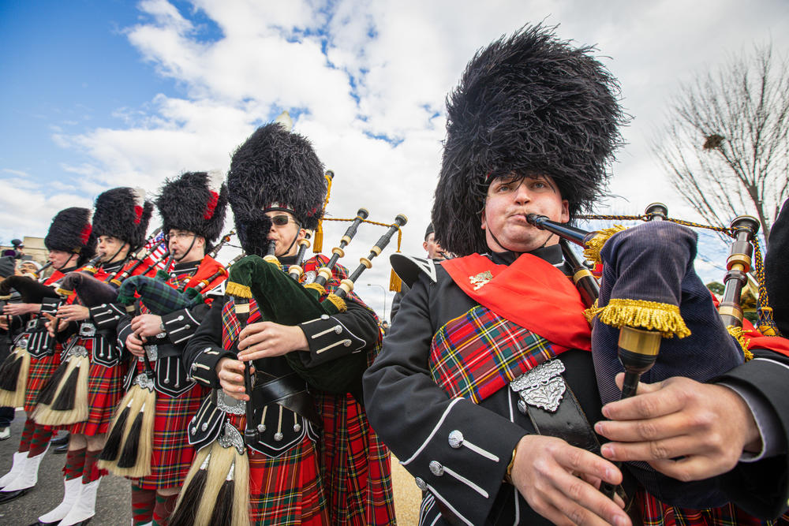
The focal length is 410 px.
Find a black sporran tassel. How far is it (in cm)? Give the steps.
Location: (114, 438)
Endpoints: (102, 467), (128, 405)
Size in pixels = sqrt((128 - 102)**2 + (467 - 405)**2) = 67 px
Real size ~ 26.3 cm
Depth = focal length * real size / size in pixels = 410 * 26.3 / 67 = 160.9 cm
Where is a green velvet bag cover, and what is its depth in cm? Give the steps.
Location: (296, 312)
Endpoints: (245, 257), (354, 389)
Size in pixels = sqrt((354 - 245)**2 + (389 - 257)**2) = 171 px
Real size ~ 47.6 cm
Depth = focal length * real size / size in pixels = 410 * 47.6 / 171 = 114.1 cm
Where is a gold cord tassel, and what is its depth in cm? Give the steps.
Location: (641, 316)
Endpoints: (587, 309), (689, 329)
Size in pixels = sqrt((689 - 587)**2 + (329 - 309)**2) = 104 px
Real size ~ 14.5 cm
Depth = focal length * real size / size in pixels = 410 * 14.5 / 104 = 57.2 cm
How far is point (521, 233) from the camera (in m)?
0.966
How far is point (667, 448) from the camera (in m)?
0.576
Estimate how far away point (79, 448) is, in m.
2.028
